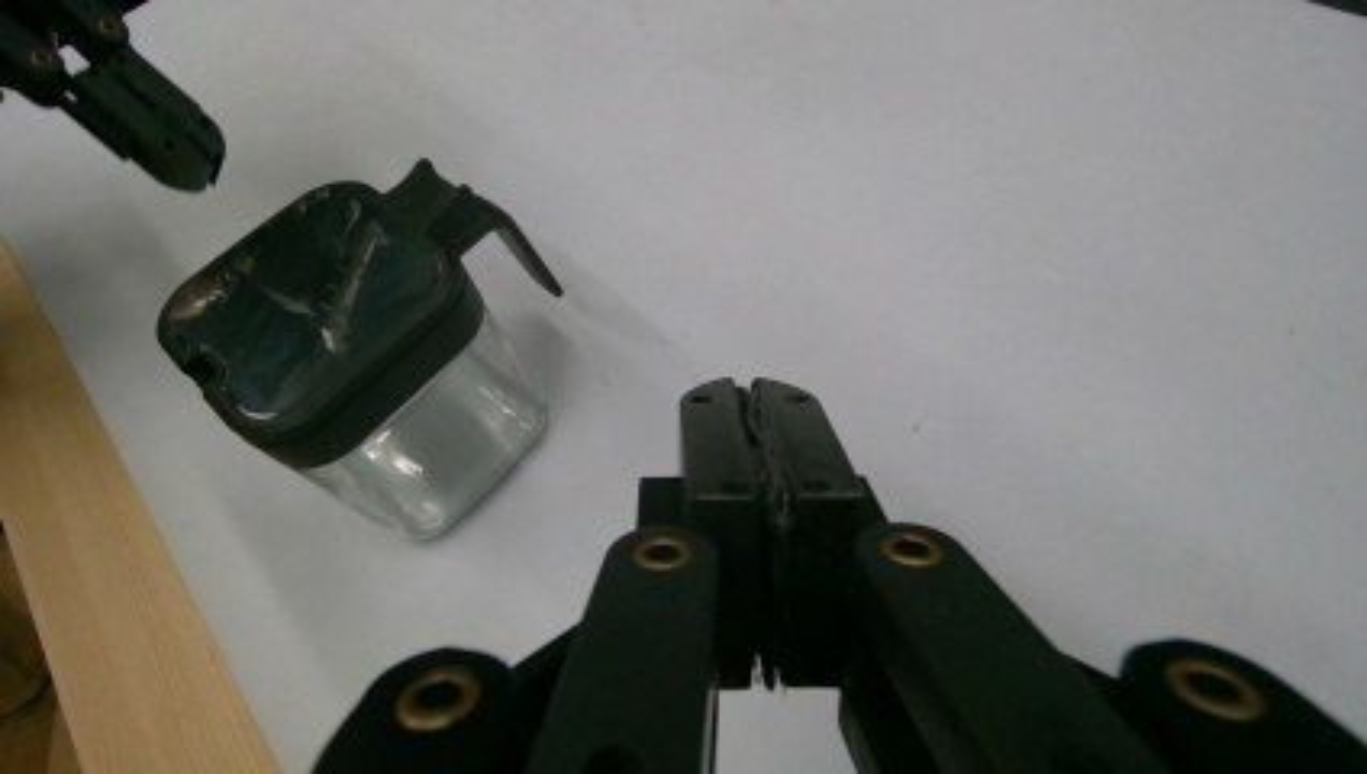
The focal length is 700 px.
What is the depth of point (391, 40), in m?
0.40
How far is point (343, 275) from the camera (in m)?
0.20
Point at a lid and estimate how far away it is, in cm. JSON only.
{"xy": [311, 330], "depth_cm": 19.1}
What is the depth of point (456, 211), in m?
0.21
